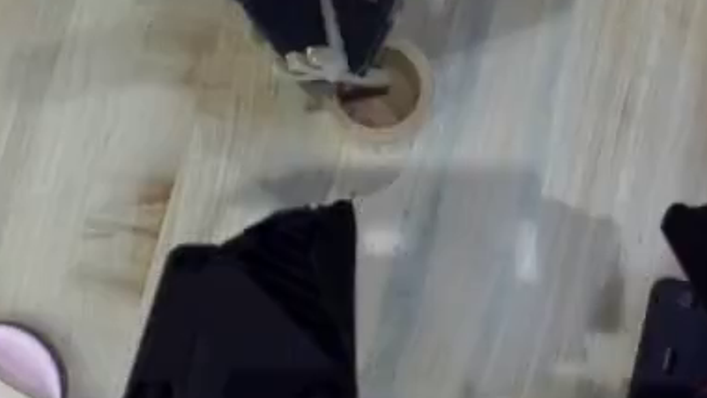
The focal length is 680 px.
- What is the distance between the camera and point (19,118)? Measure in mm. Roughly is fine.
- 408 mm.
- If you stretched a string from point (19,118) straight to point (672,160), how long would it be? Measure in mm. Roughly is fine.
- 389 mm.
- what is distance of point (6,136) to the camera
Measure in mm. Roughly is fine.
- 407 mm.
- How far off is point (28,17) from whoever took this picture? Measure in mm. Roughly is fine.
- 411 mm.
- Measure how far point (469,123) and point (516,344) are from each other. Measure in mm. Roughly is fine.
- 131 mm.
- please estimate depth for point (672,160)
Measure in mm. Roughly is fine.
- 396 mm.
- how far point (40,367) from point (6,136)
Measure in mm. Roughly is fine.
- 137 mm.
